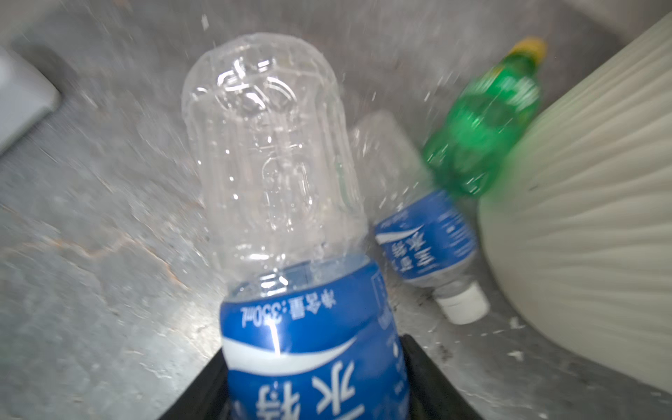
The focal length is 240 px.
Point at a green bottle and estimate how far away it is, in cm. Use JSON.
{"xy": [491, 114], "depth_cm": 18.7}
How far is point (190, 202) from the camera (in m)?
0.233
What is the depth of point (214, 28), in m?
0.274
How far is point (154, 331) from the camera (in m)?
0.210
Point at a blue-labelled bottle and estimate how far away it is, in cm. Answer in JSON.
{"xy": [425, 238], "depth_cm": 16.4}
